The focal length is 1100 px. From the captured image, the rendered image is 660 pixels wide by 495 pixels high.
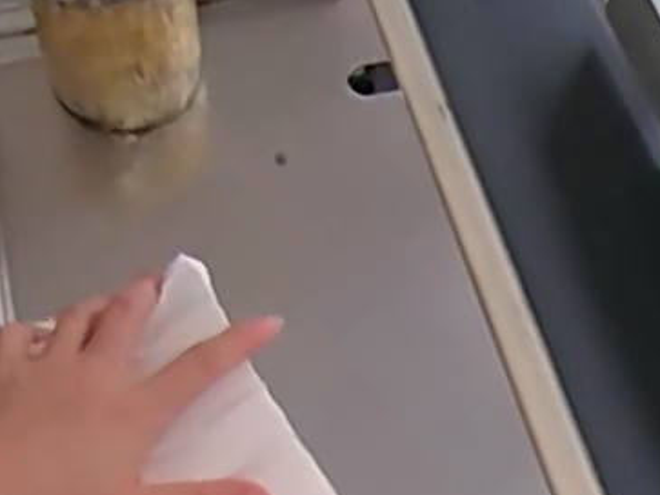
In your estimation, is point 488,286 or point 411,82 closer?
point 488,286

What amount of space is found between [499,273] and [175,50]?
0.197 meters

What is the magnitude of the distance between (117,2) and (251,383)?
7.64 inches

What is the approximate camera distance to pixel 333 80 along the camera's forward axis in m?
0.614

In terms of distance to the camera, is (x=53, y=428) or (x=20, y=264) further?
(x=20, y=264)

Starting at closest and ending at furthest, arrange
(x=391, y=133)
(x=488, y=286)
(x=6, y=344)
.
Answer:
(x=6, y=344), (x=488, y=286), (x=391, y=133)

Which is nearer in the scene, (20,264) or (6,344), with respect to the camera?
(6,344)

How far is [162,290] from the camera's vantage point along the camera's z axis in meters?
0.456

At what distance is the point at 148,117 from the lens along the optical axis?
1.902 feet

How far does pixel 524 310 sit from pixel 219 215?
18.3cm

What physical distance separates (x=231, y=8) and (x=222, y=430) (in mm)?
289

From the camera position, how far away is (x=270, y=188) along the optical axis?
0.618 metres

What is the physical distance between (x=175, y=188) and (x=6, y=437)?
0.253 metres

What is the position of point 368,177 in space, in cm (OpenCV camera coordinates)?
(2.1, -3.9, 60.9)

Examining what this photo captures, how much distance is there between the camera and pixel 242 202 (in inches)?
24.30

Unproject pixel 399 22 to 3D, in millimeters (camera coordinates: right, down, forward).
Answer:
(40, -129, 634)

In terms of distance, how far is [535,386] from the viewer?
529mm

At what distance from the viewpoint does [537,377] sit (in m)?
0.530

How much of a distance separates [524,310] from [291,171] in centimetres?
15.7

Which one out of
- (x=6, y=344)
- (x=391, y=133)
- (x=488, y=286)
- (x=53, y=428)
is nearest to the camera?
(x=53, y=428)

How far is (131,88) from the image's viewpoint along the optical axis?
1.823 feet

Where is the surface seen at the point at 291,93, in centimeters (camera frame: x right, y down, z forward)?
(-2.1, -8.6, 61.5)

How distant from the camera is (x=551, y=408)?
52.3 centimetres
